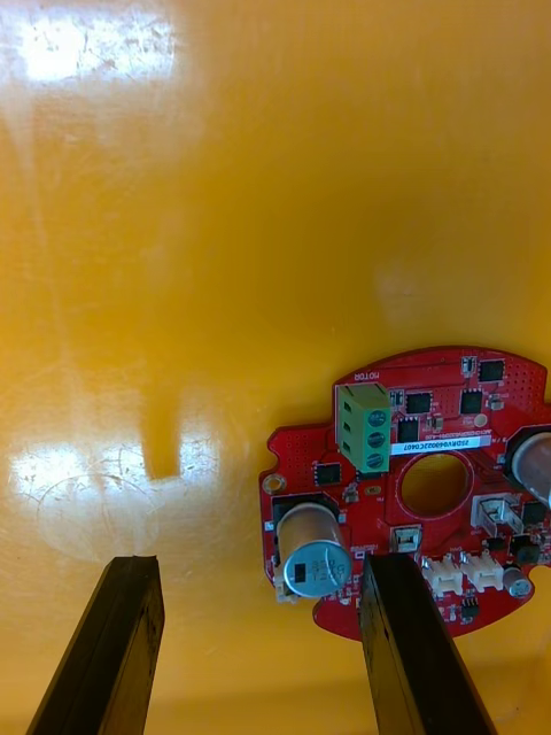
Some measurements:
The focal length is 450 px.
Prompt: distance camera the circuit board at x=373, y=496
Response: About 0.117 m.

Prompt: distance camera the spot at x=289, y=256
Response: About 0.097 m.

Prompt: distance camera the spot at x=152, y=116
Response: About 0.083 m.

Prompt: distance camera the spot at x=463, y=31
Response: About 0.082 m.

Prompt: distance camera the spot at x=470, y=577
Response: About 0.121 m.

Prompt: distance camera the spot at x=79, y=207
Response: About 0.088 m.

